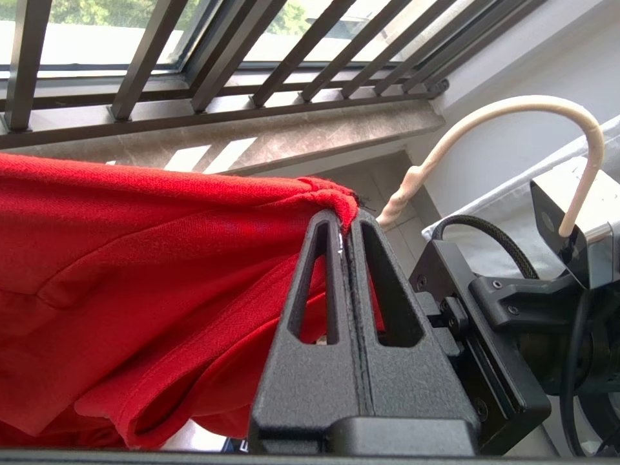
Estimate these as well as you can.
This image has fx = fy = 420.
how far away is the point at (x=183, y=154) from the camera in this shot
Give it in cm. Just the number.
70.7
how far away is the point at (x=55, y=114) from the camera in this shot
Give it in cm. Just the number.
53.8
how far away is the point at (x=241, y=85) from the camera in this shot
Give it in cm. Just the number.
76.0
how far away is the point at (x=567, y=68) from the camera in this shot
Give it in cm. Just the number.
109.5
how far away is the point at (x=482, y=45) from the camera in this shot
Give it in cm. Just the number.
113.2
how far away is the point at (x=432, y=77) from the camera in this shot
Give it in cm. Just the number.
123.1
